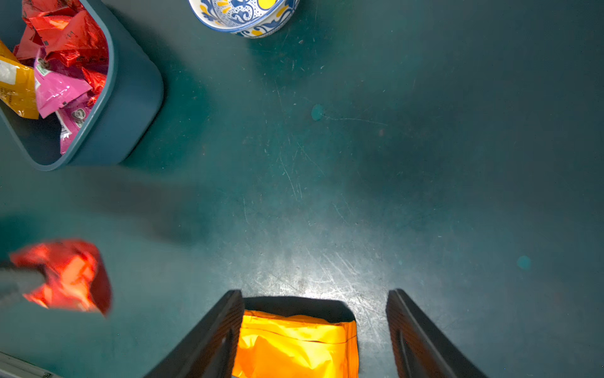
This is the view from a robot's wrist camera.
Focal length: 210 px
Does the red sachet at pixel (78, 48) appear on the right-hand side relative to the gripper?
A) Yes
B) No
B)
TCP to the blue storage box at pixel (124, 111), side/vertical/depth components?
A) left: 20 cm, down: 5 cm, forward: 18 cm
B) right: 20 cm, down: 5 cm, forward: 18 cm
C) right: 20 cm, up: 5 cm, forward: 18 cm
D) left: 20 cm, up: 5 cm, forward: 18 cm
D)
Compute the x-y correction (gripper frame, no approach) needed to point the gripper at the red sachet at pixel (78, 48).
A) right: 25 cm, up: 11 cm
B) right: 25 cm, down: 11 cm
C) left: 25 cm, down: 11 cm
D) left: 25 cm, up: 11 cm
D)
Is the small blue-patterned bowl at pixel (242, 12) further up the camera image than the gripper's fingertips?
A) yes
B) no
A)
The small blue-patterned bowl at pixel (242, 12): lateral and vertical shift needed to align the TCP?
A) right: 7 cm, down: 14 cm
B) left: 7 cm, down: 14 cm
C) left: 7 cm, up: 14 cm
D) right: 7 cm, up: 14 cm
C)
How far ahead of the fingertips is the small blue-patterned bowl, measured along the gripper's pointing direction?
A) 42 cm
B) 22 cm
B)
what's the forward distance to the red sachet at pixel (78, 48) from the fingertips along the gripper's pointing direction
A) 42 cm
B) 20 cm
B)
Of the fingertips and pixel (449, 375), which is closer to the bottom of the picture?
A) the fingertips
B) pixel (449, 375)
B)
